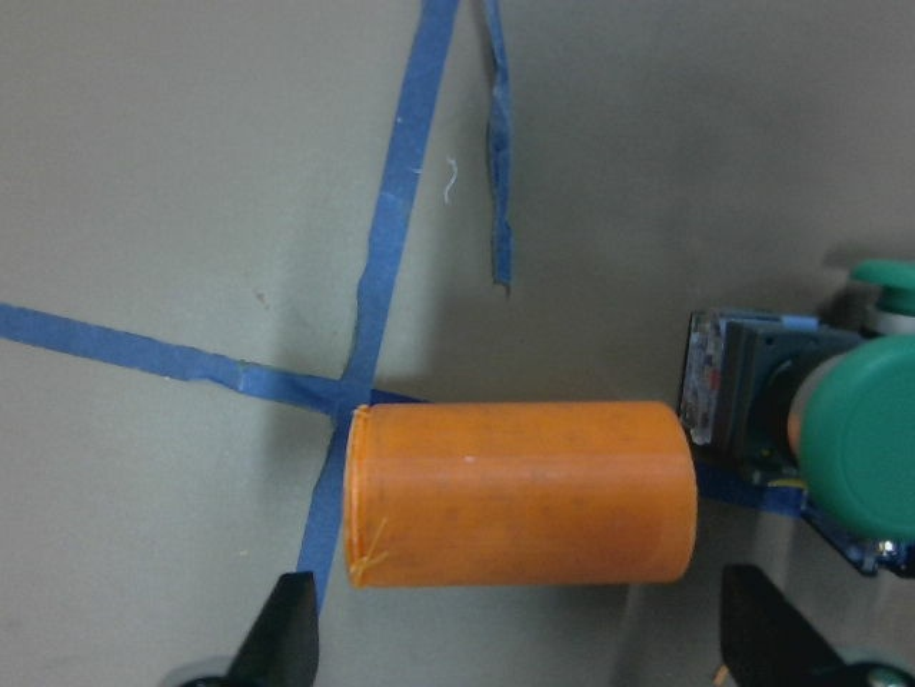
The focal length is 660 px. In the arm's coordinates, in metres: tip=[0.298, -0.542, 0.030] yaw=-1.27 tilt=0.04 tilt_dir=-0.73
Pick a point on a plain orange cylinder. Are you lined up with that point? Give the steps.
Plain orange cylinder: at (522, 495)
Spot straight below the gripper: (512, 584)
Error right in the picture ≈ 0.002 m
Error up in the picture ≈ 0.023 m
Picture right, in the arm's axes = (cos(yaw), sin(yaw)) = (cos(-1.27), sin(-1.27)) = (0.296, -0.955)
Picture up, in the arm's axes = (-sin(yaw), cos(yaw)) = (0.955, 0.296)
Move = error right × picture right + error up × picture up = 0.002 × (0.296, -0.955) + 0.023 × (0.955, 0.296) = (0.023, 0.005) m
New position = tip + move = (0.298, -0.542) + (0.023, 0.005) = (0.321, -0.537) m
Length of the move = √(0.023² + 0.005²) = 0.024 m
Lined up (within 0.02 m)? 0.024 ≥ 0.02, so no
